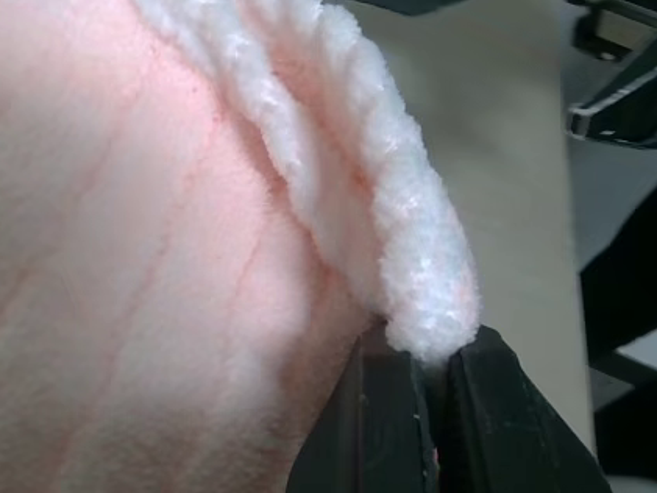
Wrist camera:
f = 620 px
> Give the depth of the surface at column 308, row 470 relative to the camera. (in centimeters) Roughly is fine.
I'd estimate 6 centimeters.
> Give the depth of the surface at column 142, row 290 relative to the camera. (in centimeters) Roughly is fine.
I'd estimate 10 centimeters.
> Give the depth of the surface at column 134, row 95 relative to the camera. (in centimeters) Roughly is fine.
I'd estimate 12 centimeters.
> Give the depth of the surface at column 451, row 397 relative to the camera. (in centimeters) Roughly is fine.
I'd estimate 7 centimeters.
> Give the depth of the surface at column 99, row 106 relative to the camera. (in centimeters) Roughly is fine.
I'd estimate 12 centimeters.
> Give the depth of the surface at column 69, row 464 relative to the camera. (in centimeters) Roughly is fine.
I'd estimate 8 centimeters.
